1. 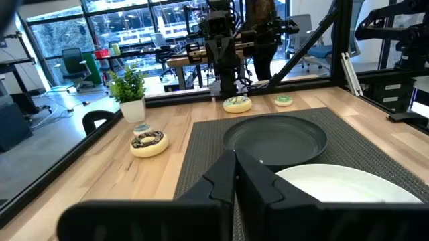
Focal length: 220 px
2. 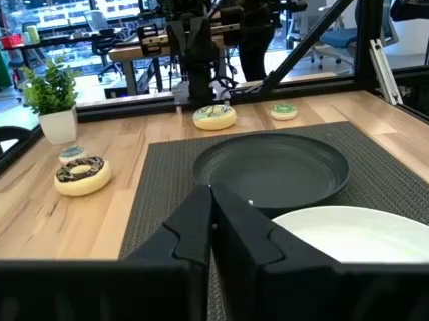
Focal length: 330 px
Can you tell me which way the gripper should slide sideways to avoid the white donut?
right
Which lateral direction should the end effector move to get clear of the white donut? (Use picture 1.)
right
